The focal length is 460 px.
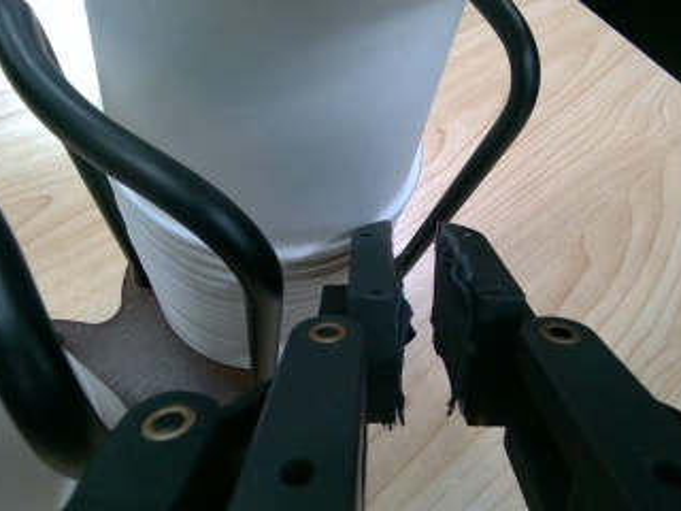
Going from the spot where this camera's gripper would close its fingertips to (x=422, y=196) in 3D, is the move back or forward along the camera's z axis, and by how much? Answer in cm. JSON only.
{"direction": "forward", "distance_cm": 12.3}

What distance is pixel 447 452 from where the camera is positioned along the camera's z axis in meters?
0.177

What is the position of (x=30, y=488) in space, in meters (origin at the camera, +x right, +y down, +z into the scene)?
(-0.053, 0.040, 0.082)

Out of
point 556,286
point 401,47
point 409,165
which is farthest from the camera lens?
point 556,286

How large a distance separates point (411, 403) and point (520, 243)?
0.104 meters

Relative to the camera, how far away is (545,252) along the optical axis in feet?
0.766

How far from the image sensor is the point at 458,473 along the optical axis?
0.173 metres

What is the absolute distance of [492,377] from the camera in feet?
0.252

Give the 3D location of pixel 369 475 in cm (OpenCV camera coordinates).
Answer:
(1.1, 8.0, 16.8)

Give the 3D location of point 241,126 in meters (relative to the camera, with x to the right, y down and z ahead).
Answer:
(-0.016, -0.021, 0.078)

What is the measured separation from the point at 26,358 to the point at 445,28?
0.076 metres

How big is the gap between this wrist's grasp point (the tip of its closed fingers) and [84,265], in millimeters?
138

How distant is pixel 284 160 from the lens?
0.084m

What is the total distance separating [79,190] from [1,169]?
3.2 cm

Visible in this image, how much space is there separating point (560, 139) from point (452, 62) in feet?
0.277

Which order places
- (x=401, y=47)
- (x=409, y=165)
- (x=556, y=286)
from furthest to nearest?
(x=556, y=286) > (x=409, y=165) > (x=401, y=47)

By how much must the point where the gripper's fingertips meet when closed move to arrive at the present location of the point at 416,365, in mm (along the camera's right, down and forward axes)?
(15, 38, 79)

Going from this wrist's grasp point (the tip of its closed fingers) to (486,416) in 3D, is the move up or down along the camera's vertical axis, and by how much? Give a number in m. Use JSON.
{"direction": "down", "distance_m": 0.021}

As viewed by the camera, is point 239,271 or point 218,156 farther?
point 218,156

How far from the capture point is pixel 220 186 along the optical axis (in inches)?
3.50

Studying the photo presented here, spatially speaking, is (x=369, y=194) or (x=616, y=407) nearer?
(x=616, y=407)

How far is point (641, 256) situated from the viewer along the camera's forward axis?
0.245 metres

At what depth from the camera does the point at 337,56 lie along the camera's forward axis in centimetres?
6.9

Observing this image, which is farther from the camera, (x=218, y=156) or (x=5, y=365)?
(x=218, y=156)

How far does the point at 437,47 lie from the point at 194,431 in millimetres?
70

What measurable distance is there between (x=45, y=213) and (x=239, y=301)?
124 mm

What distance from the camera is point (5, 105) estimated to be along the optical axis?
0.216 m
